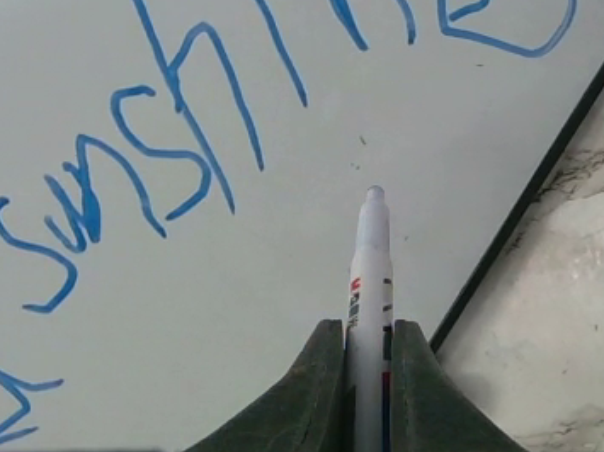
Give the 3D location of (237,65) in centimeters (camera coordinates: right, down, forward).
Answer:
(-2.4, -6.3, 26.9)

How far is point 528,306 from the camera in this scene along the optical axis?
283 mm

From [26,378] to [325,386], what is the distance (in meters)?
0.269

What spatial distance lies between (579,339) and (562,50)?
0.118 metres

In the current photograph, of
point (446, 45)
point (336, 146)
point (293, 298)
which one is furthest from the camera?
point (293, 298)

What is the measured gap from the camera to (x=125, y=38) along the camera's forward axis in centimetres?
27.2

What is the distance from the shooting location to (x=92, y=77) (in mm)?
280

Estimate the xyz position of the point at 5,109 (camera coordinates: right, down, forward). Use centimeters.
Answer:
(-11.7, -4.6, 28.7)

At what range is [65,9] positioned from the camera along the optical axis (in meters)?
0.271

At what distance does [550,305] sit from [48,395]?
23.7cm

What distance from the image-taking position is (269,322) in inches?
11.86

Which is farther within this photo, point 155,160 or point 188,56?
point 155,160

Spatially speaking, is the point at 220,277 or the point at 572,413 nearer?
the point at 572,413

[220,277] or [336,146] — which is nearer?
[336,146]

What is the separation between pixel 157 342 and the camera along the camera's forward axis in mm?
317

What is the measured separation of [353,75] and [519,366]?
0.473ft

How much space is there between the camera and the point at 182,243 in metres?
0.301

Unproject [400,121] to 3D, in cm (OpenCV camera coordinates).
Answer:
(3.9, -4.1, 26.3)

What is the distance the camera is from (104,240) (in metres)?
0.308

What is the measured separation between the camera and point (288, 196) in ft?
0.932

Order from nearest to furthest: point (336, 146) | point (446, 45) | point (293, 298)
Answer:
1. point (446, 45)
2. point (336, 146)
3. point (293, 298)

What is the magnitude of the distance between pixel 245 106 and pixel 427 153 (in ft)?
0.247

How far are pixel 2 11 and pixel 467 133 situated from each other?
0.184m
